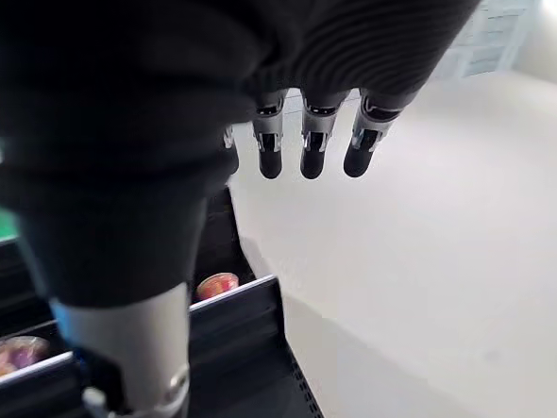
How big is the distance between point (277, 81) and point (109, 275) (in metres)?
0.066

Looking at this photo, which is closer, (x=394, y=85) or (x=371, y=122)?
(x=394, y=85)

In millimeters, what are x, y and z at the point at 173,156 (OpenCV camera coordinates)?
(-20, -10, 55)

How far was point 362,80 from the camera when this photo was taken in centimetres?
8.8

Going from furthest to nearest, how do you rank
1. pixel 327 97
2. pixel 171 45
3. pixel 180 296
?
pixel 327 97 → pixel 180 296 → pixel 171 45

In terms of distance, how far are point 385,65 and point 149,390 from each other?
104mm

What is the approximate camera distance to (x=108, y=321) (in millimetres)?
61

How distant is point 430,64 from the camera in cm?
8.5

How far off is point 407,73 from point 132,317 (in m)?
0.097

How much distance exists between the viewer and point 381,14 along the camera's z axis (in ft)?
0.220

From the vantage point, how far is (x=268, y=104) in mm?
136

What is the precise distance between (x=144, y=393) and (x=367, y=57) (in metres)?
0.102

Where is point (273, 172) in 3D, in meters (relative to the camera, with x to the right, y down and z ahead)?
(-0.004, -0.026, 0.205)

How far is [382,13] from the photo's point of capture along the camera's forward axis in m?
0.067

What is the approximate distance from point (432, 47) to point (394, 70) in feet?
0.033

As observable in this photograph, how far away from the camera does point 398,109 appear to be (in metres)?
0.111

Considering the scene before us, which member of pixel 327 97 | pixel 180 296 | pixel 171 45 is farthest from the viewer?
pixel 327 97

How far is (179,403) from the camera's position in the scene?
0.072m

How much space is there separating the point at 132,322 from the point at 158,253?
0.058 ft

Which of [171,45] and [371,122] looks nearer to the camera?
[171,45]

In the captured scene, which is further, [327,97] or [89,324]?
[327,97]

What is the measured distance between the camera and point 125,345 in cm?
6.3

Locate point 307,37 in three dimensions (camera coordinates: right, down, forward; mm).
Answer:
(7, -40, 70)
